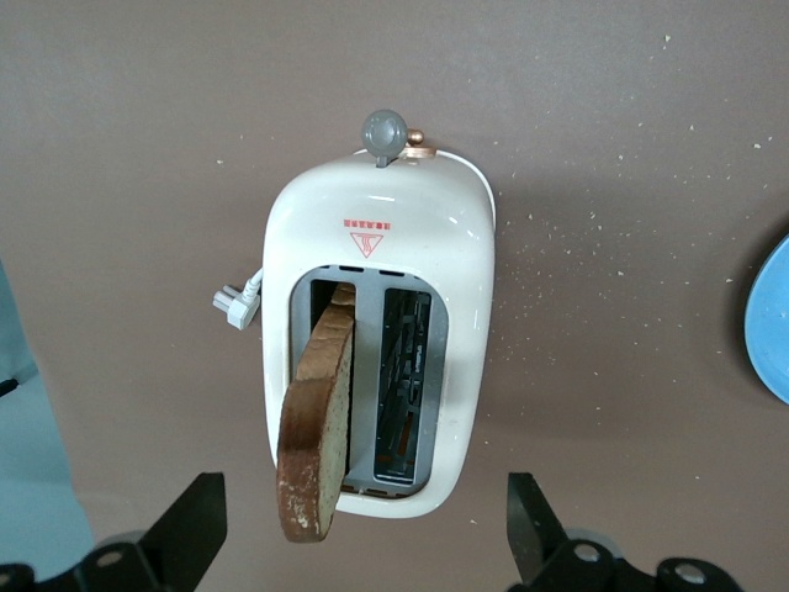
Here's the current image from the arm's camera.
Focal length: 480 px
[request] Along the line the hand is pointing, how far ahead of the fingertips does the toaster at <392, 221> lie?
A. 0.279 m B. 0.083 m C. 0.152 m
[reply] B.
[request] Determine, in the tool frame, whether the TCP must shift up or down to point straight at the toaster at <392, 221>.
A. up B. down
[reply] A.
